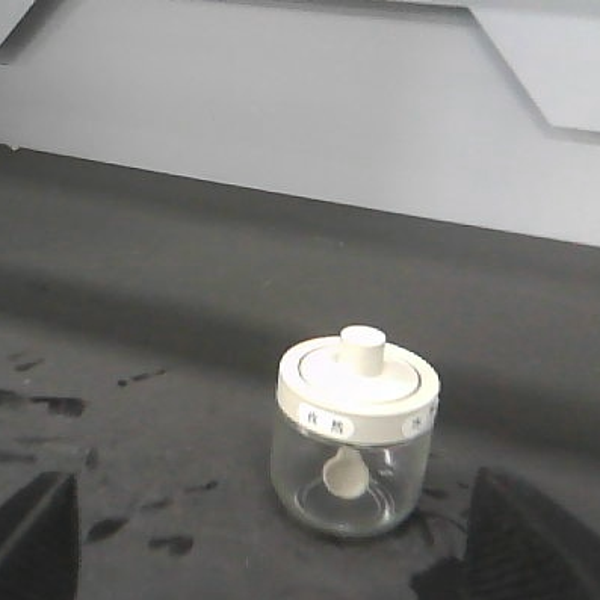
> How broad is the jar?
3.0 in.
